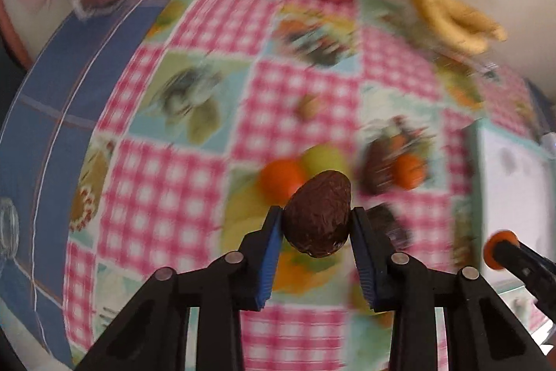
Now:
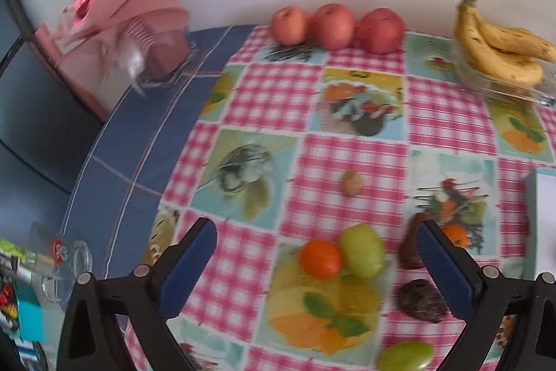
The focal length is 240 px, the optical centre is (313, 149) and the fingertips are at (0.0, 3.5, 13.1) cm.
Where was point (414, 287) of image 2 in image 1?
[381, 209]
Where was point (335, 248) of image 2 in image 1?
[297, 168]
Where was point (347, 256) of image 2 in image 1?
[310, 176]
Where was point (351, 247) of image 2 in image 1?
[314, 166]
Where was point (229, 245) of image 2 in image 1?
[174, 174]
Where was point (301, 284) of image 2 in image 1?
[259, 213]
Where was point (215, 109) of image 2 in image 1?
[162, 33]
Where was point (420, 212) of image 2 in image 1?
[375, 142]
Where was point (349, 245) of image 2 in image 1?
[312, 165]
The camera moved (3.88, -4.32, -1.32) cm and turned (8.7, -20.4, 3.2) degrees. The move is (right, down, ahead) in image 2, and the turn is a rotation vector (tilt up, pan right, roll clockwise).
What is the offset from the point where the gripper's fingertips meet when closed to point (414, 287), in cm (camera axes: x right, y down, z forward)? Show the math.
Match in image 1: (381, 209)
Lens distortion: too large to triangulate
Depth ~ 16.8 cm
Right of the camera ~ 8.6 cm
Down from the camera ~ 11.8 cm
From the fingertips = (right, down, depth) - fingertips = (8.6, 11.8, 16.8) - (0.0, 3.5, 13.1) = (8.6, 8.3, 3.7) cm
Is that point where the fingertips would close? no
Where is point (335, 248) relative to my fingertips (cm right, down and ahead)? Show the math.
Match in image 1: (297, 168)
Lens distortion: small
Corrected for the turn = (297, 168) rotated by (-8.7, 20.4, -3.2) degrees = (388, 206)
Disparity in x = 388 - 335 = 53 px
Pixels from centre = 388 - 313 = 75 px
Depth = (focal length * move right - pixels from centre * move ahead) / disparity = (240 * 3.88 - 75 * (-1.32)) / 53 = (931.2 - (-99)) / 53 = 1030.2 / 53 = 19.4 cm
Right of the camera ~ 1.9 cm
Down from the camera ~ 8.6 cm
From the fingertips = (right, down, depth) - fingertips = (1.9, 8.6, 19.4) - (0.0, 3.5, 13.1) = (1.9, 5.1, 6.3) cm
Is that point where the fingertips would close? no
